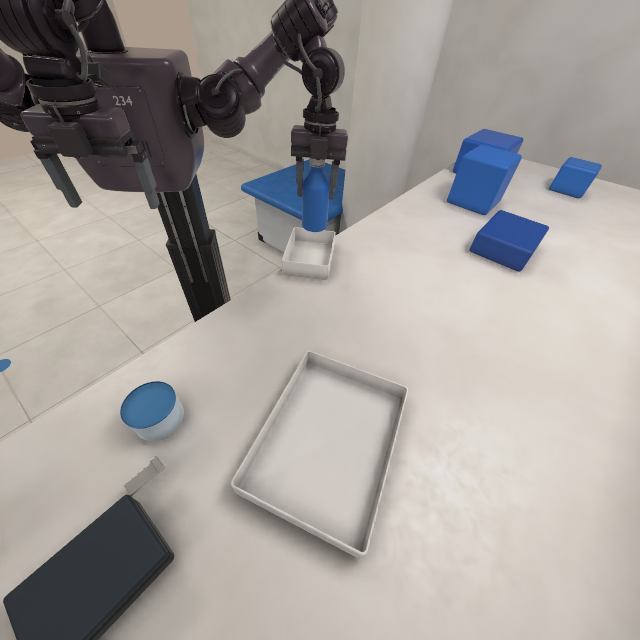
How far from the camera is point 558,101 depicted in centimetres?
201.2

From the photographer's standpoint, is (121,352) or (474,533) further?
(121,352)

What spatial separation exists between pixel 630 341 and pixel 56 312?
9.824 ft

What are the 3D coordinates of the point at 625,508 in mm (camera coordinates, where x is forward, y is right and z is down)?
(594, 600, 370)

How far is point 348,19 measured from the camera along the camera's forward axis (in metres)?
2.555

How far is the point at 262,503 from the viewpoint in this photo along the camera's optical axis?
0.532 m

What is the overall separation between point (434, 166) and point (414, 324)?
242.2 cm

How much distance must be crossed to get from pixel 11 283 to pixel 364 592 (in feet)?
10.030

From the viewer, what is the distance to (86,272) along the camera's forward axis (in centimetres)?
239.1

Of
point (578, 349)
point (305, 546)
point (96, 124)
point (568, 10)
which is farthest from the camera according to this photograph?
point (568, 10)

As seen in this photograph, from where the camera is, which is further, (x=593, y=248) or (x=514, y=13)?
(x=514, y=13)

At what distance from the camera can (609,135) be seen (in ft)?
6.381

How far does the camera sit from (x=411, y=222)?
1.334 meters

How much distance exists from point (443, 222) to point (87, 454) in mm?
1444

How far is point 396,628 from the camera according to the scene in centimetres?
46.6

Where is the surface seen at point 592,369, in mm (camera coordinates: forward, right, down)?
(824, 743, 135)

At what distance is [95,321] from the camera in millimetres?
2049

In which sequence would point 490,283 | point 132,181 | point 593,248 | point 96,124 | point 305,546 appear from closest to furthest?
point 96,124
point 305,546
point 132,181
point 490,283
point 593,248

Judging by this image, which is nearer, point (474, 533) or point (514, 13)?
point (474, 533)

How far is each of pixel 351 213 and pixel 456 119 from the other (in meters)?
1.250

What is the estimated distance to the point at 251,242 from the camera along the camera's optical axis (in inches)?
109.64

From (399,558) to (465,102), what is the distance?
9.657 feet

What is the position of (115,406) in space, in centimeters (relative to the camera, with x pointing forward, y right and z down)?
(69.0, -46.7, 19.7)
